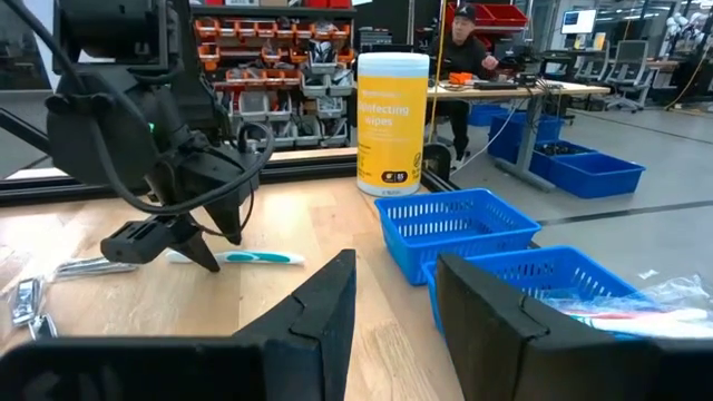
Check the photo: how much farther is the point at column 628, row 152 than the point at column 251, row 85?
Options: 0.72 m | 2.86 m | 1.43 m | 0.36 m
1.43 m
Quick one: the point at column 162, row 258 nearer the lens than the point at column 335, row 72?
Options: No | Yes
Yes
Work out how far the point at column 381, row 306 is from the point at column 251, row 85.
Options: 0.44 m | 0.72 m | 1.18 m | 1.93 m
1.93 m
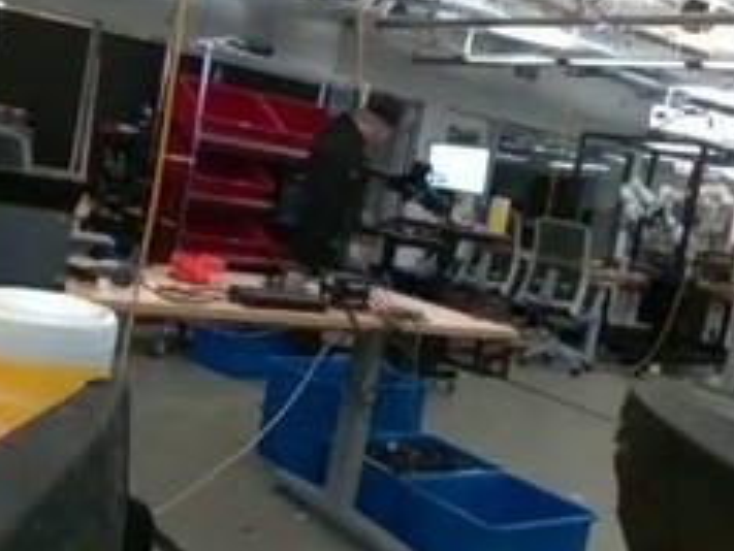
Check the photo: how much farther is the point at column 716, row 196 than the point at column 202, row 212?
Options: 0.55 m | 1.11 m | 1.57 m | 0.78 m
1.11 m
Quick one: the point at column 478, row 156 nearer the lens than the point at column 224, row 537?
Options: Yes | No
No
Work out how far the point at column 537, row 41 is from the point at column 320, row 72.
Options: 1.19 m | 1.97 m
1.19 m
